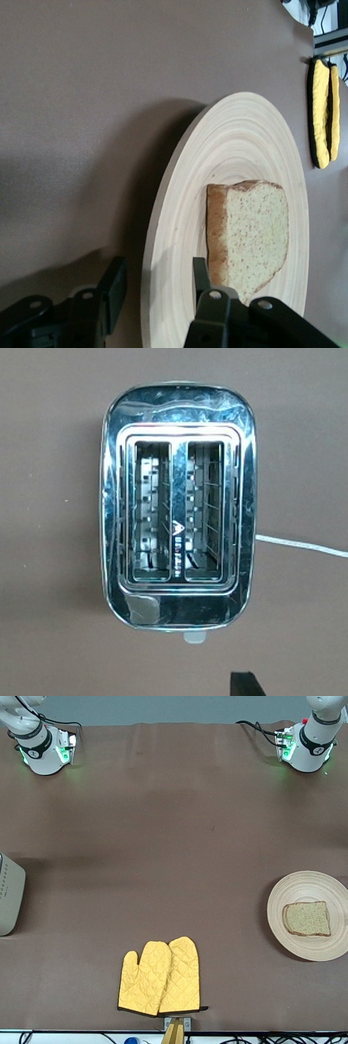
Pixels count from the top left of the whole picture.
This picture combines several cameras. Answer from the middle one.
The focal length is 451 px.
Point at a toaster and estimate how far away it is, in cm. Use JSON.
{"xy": [178, 516], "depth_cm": 44.2}
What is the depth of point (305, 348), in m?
0.594
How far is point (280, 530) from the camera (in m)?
0.623
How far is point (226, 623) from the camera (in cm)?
45.6
